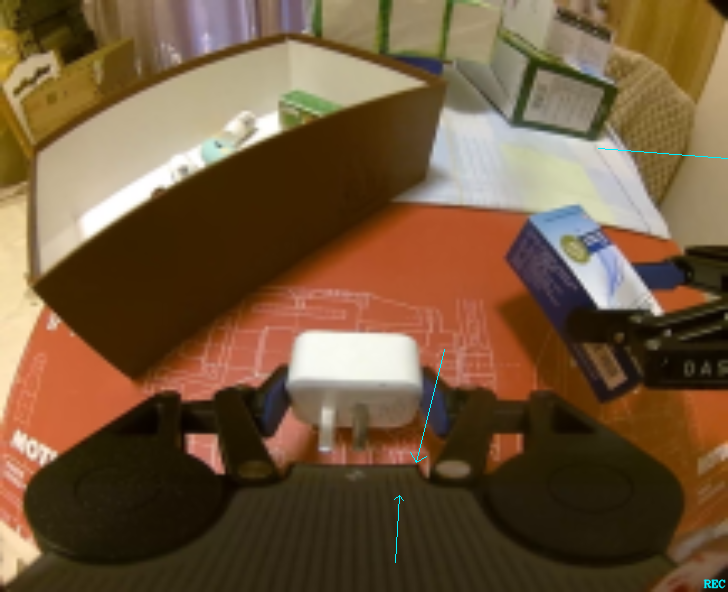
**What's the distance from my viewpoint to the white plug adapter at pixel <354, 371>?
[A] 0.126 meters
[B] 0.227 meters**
A

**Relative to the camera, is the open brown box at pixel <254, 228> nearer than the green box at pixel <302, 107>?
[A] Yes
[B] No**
A

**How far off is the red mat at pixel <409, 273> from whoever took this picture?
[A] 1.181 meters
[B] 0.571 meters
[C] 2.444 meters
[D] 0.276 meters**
D

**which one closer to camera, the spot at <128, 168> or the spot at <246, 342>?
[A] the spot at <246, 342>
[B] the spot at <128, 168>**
A

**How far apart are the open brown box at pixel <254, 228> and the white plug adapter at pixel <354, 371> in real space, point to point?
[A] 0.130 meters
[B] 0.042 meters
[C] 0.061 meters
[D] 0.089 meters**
A

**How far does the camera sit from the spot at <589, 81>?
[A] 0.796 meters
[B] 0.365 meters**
B

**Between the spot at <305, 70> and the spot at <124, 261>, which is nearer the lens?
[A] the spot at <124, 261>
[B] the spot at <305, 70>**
A

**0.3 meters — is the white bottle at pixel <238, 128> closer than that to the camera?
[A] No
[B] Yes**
A

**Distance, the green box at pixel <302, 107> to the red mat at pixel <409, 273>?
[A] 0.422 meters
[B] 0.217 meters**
B

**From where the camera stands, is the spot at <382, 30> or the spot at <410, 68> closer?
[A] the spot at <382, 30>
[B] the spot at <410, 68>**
B

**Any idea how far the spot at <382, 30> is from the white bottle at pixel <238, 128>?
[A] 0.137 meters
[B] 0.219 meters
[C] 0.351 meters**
B

